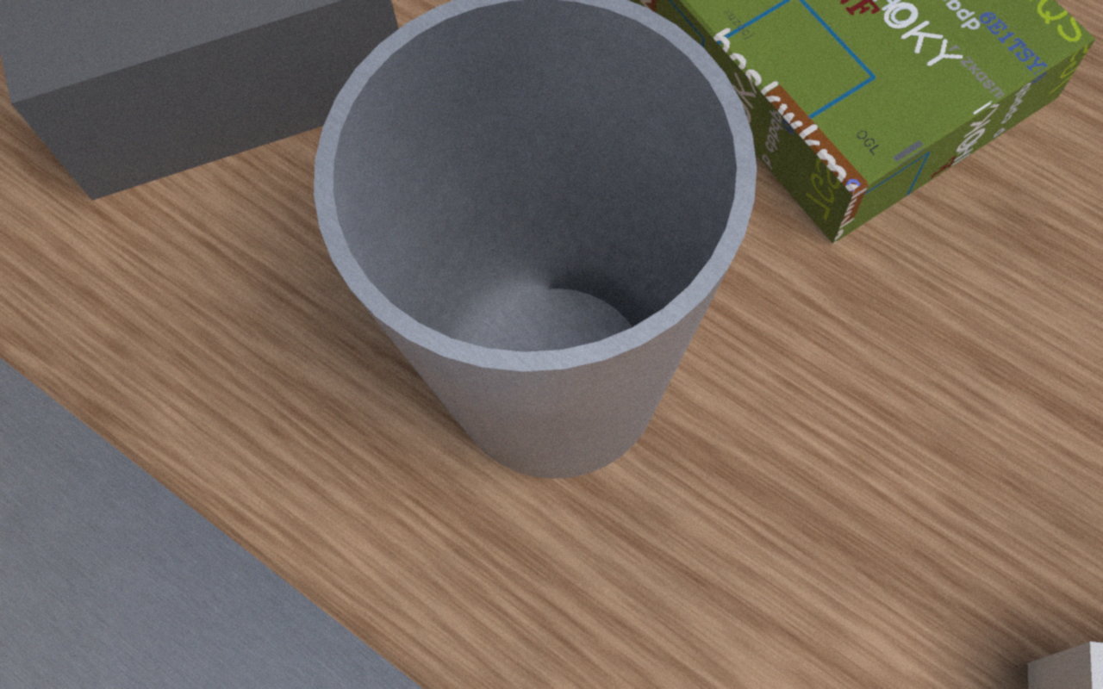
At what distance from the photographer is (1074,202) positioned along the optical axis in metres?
0.280

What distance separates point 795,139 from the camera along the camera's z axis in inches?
10.42

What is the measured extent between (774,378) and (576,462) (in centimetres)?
5.4

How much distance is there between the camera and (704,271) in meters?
0.172

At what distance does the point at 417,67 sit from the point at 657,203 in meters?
0.055

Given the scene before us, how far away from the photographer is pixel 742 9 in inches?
10.79

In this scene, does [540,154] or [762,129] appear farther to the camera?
[762,129]

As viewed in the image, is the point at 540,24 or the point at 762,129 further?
the point at 762,129

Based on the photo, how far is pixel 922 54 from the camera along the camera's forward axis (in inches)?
10.53

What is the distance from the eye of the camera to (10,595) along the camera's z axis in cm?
103.4

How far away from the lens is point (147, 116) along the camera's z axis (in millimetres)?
270

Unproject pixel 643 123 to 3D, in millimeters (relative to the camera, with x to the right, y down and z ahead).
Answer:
(16, -40, 209)

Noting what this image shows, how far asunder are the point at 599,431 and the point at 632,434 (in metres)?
0.027

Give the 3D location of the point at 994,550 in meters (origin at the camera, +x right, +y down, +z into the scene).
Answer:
(0.095, 0.044, 0.250)

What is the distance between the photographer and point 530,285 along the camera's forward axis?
10.62 inches

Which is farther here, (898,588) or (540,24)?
(898,588)
